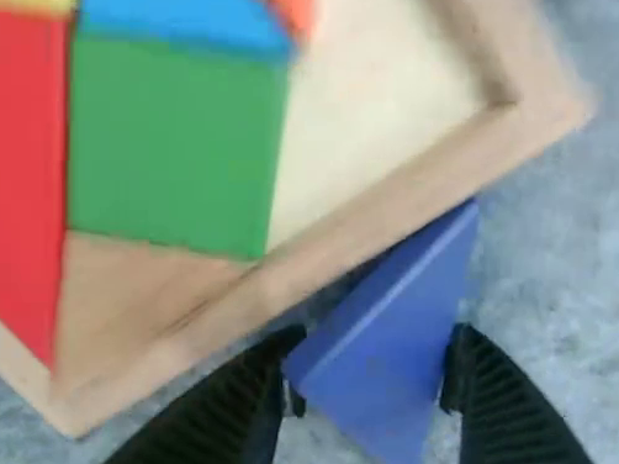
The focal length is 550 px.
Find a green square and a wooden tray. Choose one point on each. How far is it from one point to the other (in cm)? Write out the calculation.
Green square: pixel (174, 127), depth: about 8.5 cm
Wooden tray: pixel (432, 84), depth: about 9.0 cm
Offset in the image plane: about 4.1 cm
Depth offset = 9.0 - 8.5 = 0.5 cm
Distance = sqrt(offset in the image plane^2 + depth offset^2) = sqrt(4.1^2 + 0.5^2) = 4.1 cm
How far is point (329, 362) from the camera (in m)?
0.100
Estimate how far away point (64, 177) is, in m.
0.089
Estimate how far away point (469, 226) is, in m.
0.097
